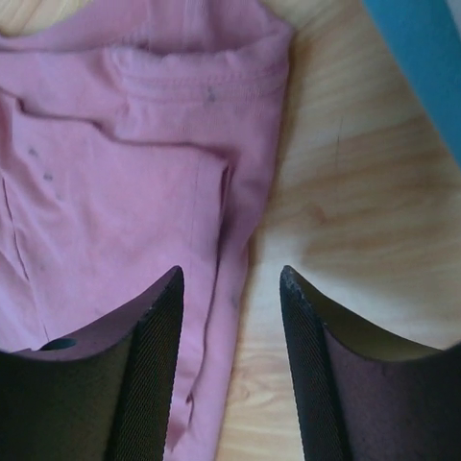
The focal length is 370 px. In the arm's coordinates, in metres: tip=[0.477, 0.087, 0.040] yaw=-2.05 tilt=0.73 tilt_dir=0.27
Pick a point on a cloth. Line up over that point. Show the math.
Cloth: at (106, 141)
Spot straight below the gripper: (254, 262)
Offset right in the image: about -0.076 m
Offset up in the image: about 0.048 m
Image right, in the arm's axes = (cos(yaw), sin(yaw)) = (cos(-2.05), sin(-2.05)) = (-0.461, -0.887)
Image up, in the arm's axes = (-sin(yaw), cos(yaw)) = (0.887, -0.461)
Move = offset right * image right + offset up * image up = -0.076 * (-0.461, -0.887) + 0.048 * (0.887, -0.461) = (0.078, 0.045) m
Target = tip + move = (0.477, 0.087) + (0.078, 0.045) = (0.555, 0.132) m
Length of the move = sqrt(0.078^2 + 0.045^2) = 0.090 m
Lined up to begin with (within 0.02 m)? 0.090 >= 0.02, so no
